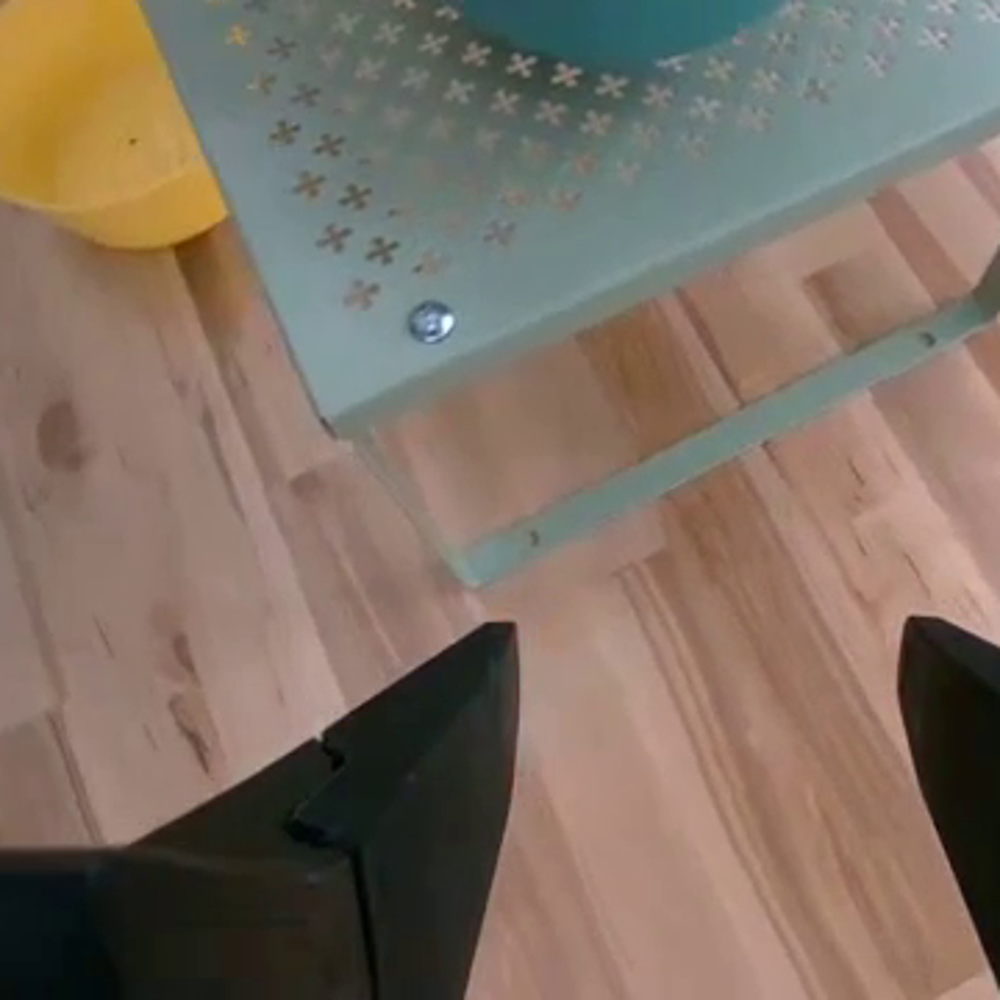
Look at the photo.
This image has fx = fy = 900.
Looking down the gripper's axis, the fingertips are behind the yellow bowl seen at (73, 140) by 32.1 cm.
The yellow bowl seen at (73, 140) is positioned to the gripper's left.
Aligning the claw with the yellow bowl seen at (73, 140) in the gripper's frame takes 25.6 cm left and 6.7 cm up.
